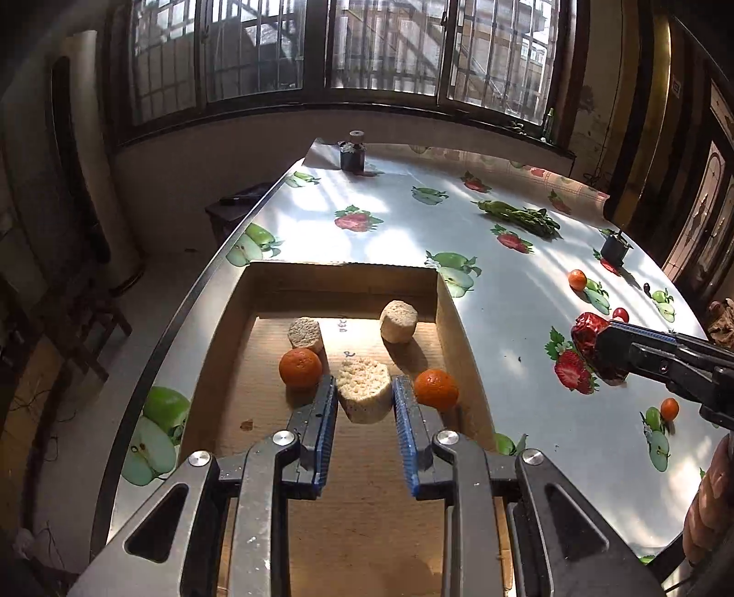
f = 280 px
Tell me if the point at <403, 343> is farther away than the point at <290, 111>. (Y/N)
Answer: N
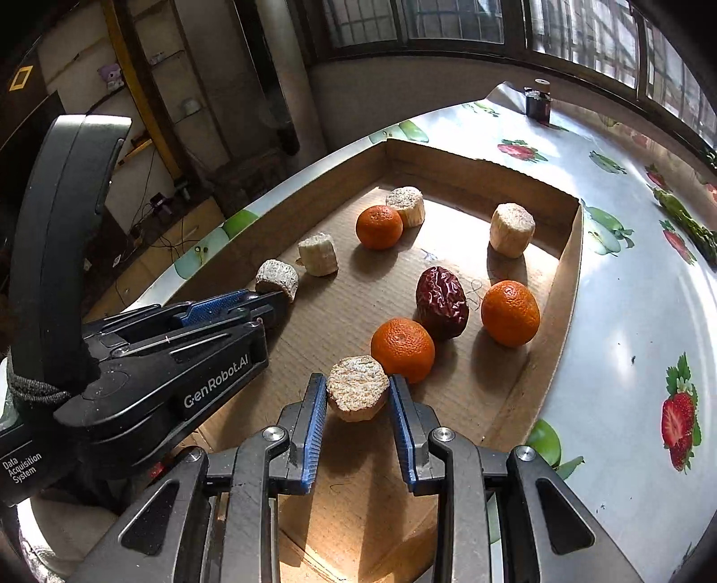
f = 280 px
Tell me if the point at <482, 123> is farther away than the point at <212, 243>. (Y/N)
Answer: Y
